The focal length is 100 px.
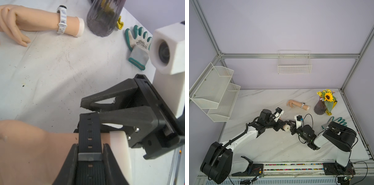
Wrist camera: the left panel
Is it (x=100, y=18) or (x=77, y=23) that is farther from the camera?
(x=100, y=18)

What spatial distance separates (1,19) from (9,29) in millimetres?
18

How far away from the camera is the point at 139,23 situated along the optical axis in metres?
0.531

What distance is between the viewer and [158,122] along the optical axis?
0.110 meters

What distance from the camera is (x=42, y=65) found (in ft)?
0.816

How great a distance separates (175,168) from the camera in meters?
0.275

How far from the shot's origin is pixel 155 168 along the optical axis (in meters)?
0.255

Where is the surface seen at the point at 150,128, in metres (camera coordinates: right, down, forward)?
(0.062, 0.036, 0.112)

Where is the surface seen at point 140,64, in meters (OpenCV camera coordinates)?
(0.169, -0.095, 0.368)

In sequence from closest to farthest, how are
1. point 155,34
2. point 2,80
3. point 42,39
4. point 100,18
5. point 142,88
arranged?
point 155,34
point 142,88
point 2,80
point 42,39
point 100,18

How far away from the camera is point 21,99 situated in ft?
0.672

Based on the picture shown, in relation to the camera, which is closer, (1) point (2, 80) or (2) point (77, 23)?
(1) point (2, 80)

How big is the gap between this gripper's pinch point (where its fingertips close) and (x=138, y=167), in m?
0.211

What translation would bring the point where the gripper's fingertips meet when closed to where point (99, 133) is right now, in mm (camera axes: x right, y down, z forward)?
(8, -13, 3)

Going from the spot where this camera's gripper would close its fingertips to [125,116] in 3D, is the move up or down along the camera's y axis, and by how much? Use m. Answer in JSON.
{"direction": "up", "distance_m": 0.025}

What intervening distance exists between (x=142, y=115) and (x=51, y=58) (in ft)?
0.801

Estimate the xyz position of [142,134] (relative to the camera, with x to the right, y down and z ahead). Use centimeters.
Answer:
(5.8, 4.5, 12.2)

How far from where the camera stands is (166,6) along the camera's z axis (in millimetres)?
488

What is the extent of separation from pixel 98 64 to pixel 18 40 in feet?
0.660

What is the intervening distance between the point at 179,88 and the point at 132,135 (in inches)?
2.81

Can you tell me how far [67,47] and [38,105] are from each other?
6.77 inches

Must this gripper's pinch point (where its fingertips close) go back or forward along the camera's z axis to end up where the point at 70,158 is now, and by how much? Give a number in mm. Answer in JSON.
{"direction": "back", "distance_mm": 23}

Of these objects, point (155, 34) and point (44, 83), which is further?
point (44, 83)

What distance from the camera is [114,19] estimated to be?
1.095 feet

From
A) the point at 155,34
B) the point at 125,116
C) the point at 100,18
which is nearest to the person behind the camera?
the point at 155,34

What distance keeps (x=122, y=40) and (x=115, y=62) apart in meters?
0.129

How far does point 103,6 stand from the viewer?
0.310 metres
